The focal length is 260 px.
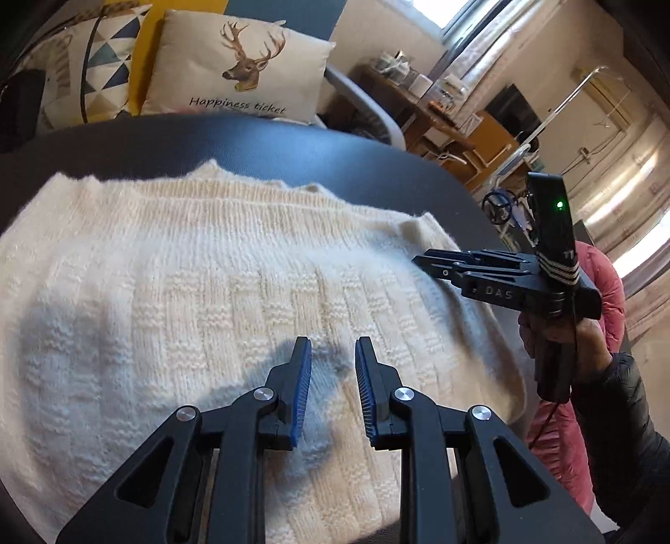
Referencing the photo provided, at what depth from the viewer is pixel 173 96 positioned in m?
0.409

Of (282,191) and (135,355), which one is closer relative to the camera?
(135,355)

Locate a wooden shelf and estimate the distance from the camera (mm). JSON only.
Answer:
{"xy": [417, 128], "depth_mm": 869}

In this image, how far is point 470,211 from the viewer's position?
1.507 ft

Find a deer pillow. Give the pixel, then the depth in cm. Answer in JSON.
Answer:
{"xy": [243, 67], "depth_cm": 44.3}

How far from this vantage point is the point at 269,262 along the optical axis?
0.163 meters

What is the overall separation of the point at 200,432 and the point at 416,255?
0.223 m

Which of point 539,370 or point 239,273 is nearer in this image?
point 239,273

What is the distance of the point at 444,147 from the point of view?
1151 mm

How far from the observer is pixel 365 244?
21.4 centimetres

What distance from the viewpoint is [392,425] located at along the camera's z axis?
2.76 inches

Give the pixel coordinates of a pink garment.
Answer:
[603, 285]

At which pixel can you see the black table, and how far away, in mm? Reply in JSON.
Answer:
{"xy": [293, 147], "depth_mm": 277}

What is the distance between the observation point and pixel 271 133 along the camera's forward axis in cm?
27.4

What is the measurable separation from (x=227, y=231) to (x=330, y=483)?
0.552 feet

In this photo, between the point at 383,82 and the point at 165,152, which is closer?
the point at 165,152

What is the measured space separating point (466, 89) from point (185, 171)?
146.9 centimetres

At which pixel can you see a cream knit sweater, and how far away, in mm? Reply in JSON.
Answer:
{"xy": [210, 272], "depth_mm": 142}

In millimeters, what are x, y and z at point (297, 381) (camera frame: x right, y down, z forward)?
(-12, 39, 90)

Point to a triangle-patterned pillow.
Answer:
(101, 59)

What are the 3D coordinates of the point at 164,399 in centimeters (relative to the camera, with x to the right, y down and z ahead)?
(-8.2, 6.0, 9.7)

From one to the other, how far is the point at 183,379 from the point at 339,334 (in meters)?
0.095

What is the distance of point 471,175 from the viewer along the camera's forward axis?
1711mm
